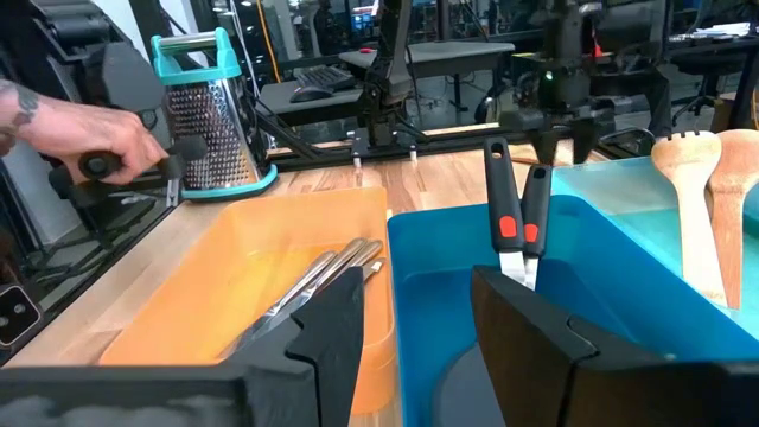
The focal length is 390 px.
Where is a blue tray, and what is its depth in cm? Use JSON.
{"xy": [601, 278], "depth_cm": 32.5}
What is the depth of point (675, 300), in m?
0.242
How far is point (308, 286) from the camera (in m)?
0.370
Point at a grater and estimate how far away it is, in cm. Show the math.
Pixel: (209, 107)
Edge pixels: (169, 123), (250, 105)
Size in pixels = √((250 − 169)² + (123 − 105)²) = 83 px
Real size ≈ 12.9 cm
Distance = focal length × real size / size in pixels = 390 × 12.9 / 83 = 60.6 cm
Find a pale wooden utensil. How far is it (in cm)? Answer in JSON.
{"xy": [739, 183], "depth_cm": 34.0}
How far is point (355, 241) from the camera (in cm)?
42.9
